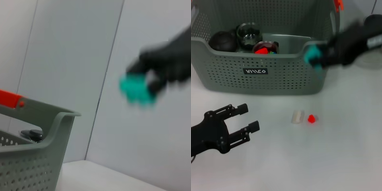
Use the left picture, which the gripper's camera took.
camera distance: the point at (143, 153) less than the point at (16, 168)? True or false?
false
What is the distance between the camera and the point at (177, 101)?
About 34.5 inches from the camera.
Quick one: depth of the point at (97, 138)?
Roughly 38.0 inches from the viewpoint.
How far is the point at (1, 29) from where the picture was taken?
21.9 inches.
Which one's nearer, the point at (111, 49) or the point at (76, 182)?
The point at (76, 182), it seems.
